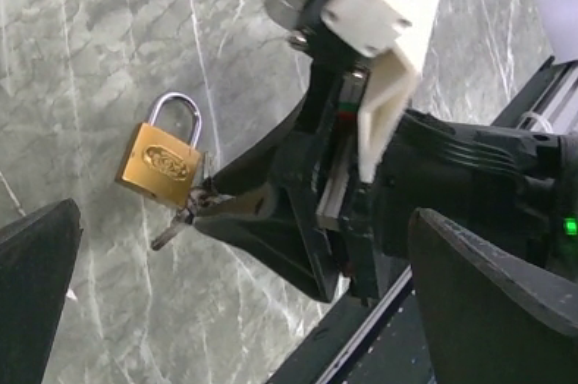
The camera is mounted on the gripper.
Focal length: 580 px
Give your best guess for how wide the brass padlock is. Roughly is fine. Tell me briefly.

Something like 4 cm.

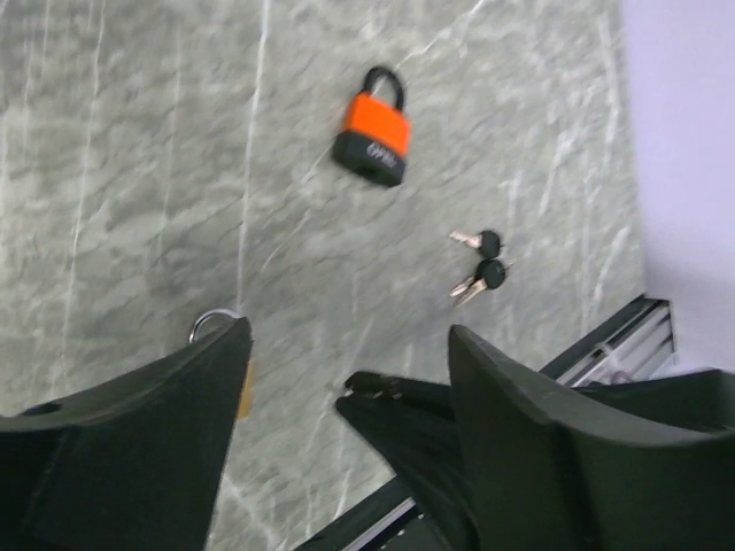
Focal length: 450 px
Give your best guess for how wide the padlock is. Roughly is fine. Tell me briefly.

Something like 4 cm.

